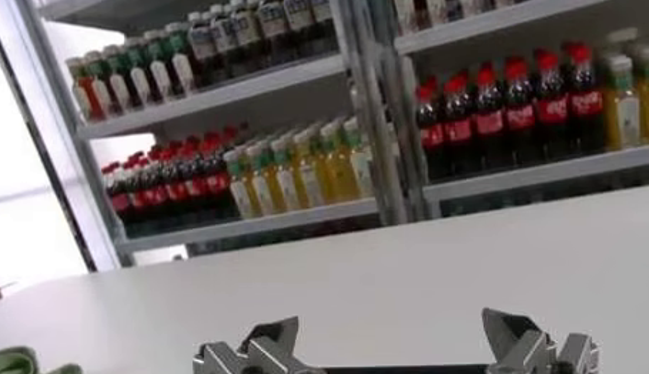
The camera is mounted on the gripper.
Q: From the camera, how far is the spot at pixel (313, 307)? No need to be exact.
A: Roughly 21 inches
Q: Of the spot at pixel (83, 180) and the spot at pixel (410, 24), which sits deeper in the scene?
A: The spot at pixel (83, 180)
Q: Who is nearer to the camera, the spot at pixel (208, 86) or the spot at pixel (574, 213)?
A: The spot at pixel (574, 213)
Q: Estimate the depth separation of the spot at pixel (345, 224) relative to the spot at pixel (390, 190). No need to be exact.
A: Roughly 12 inches
